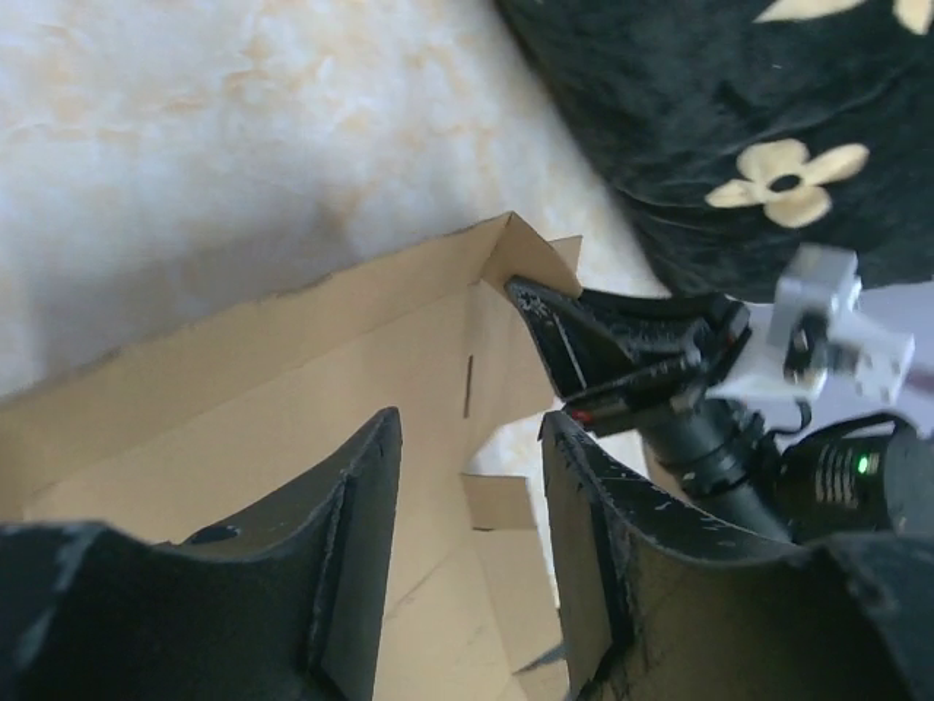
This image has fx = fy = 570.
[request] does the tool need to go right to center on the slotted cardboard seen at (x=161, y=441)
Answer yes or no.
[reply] no
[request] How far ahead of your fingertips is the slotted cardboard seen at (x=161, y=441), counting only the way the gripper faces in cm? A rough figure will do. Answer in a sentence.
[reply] The gripper's remaining advance to be level with the slotted cardboard seen at (x=161, y=441) is 7 cm.
